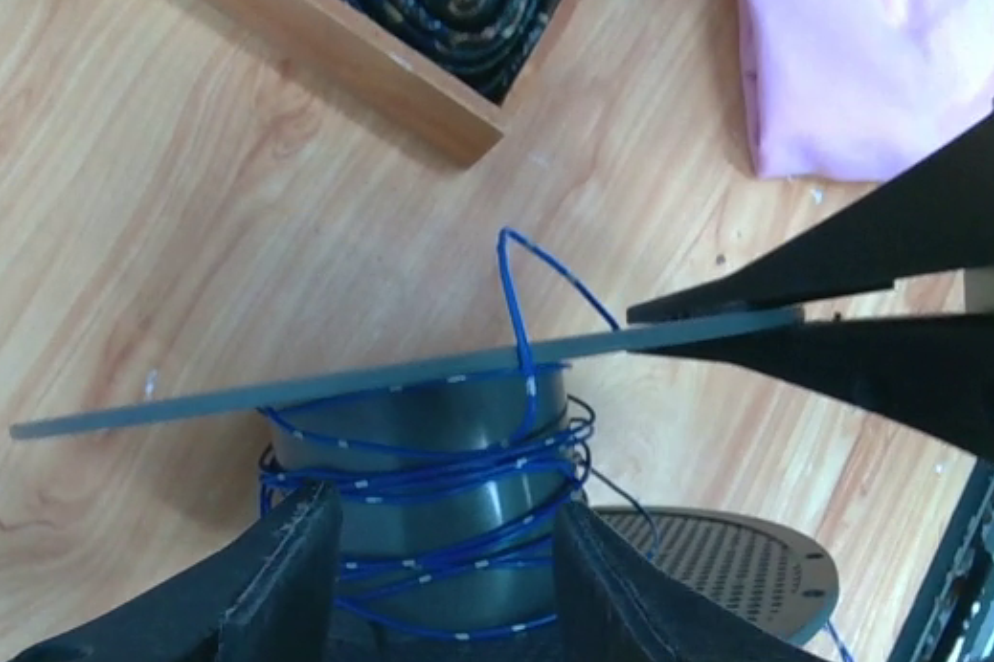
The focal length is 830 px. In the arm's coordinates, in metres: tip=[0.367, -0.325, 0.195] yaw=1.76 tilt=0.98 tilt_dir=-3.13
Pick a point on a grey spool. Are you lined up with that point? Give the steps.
Grey spool: at (452, 416)
Where the gripper would land if lowered vertically: (397, 499)
Gap right in the picture ~ 0.013 m
Gap up in the picture ~ 0.020 m
Picture right, in the arm's axes = (cos(yaw), sin(yaw)) = (cos(1.76), sin(1.76)) = (-0.188, 0.982)
Picture up, in the arm's axes = (-sin(yaw), cos(yaw)) = (-0.982, -0.188)
Move = gap right * picture right + gap up * picture up = 0.013 * (-0.188, 0.982) + 0.020 * (-0.982, -0.188) = (-0.022, 0.009) m
Target = tip + move = (0.367, -0.325) + (-0.022, 0.009) = (0.345, -0.316) m
Distance to move = sqrt((-0.022)**2 + 0.009**2) = 0.024 m
Lined up (within 0.02 m)? 0.024 >= 0.02, so no
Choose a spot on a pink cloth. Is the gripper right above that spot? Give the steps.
Pink cloth: at (897, 23)
Where the gripper would land if lowered vertically: (397, 499)
Gap right in the picture ~ 0.244 m
Gap up in the picture ~ 0.211 m
Picture right, in the arm's axes = (cos(yaw), sin(yaw)) = (cos(1.76), sin(1.76)) = (-0.188, 0.982)
Picture up, in the arm's axes = (-sin(yaw), cos(yaw)) = (-0.982, -0.188)
Move = gap right * picture right + gap up * picture up = 0.244 * (-0.188, 0.982) + 0.211 * (-0.982, -0.188) = (-0.253, 0.200) m
Target = tip + move = (0.367, -0.325) + (-0.253, 0.200) = (0.114, -0.125) m
Distance to move = sqrt((-0.253)**2 + 0.200**2) = 0.323 m
Lined up (within 0.02 m)? 0.323 >= 0.02, so no
